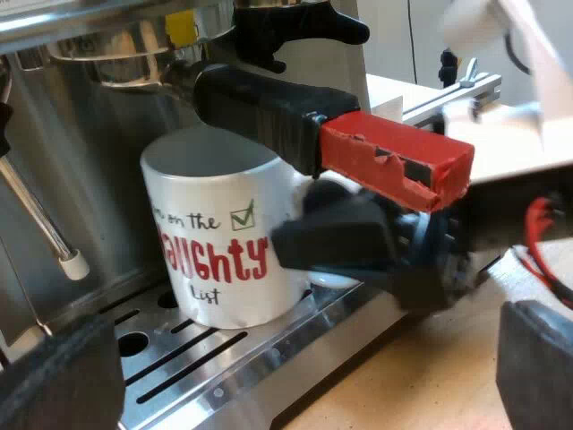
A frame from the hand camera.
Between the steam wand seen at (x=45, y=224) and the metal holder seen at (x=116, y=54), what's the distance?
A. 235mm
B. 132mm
B. 132mm
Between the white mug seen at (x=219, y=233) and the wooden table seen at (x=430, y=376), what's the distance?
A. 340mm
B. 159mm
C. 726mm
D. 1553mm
B. 159mm
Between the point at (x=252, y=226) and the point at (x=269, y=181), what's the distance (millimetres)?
25mm
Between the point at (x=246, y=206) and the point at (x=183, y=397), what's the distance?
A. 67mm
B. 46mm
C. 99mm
C. 99mm
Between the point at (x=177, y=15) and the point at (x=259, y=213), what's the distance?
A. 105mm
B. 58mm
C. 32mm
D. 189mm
A. 105mm
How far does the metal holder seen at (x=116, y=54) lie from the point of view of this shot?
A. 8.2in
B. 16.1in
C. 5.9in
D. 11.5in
A. 8.2in
